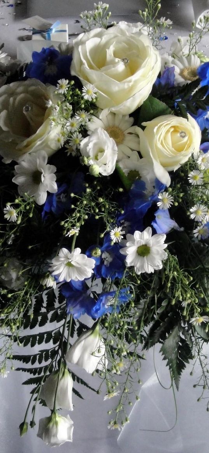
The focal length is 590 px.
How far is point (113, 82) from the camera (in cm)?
56.2
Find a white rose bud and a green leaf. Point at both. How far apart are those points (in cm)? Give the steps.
White rose bud: at (116, 65), depth ≈ 56.8 cm
Green leaf: at (153, 109), depth ≈ 59.0 cm
Gap in the image plane ≈ 5.3 cm
Depth gap = 59.0 - 56.8 = 2.2 cm
Total distance = sqrt(gap in the image plane^2 + depth gap^2) = sqrt(5.3^2 + 2.2^2) = 5.7 cm
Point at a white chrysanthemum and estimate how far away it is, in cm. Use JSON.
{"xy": [36, 176], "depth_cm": 58.7}
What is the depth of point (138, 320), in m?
0.627
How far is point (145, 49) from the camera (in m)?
0.578
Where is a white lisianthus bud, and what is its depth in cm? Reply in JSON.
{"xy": [88, 351], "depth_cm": 59.7}
